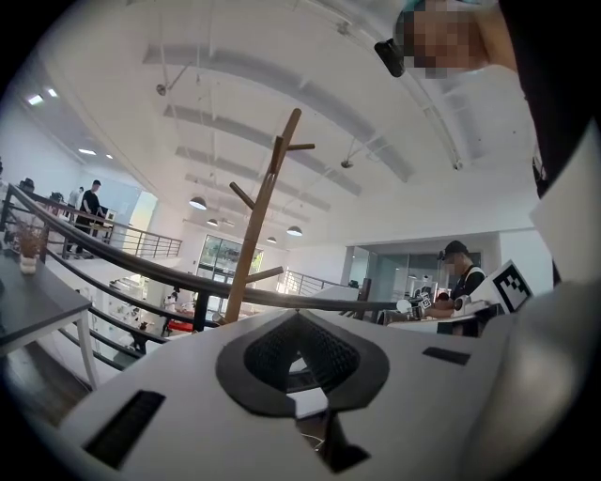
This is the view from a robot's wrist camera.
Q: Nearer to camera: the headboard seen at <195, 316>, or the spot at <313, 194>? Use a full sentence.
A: I can't find the headboard in this picture.
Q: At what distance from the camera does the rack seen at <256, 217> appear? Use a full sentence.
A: From where the picture was taken, the rack seen at <256, 217> is about 31 cm away.
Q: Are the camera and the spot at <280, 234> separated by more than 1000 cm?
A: Nope
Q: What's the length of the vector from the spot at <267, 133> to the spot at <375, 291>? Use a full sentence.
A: The actual distance between the spot at <267, 133> and the spot at <375, 291> is close to 590 cm.
